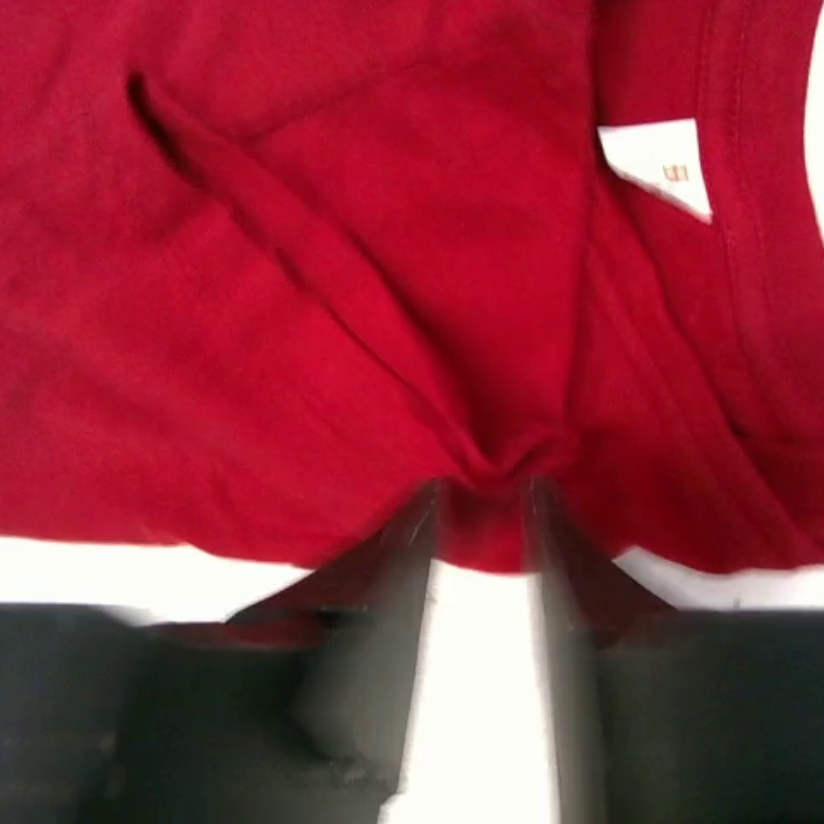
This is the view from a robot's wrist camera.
Question: If the gripper slid straight sideways into the small white label at (656,155), which side of the small white label at (656,155), as the camera sees it, would take the hit, left or right?
Answer: left

Question: Seen from the camera, would moving rightward make the gripper's sideways miss of the small white label at (656,155) worse?
Answer: no

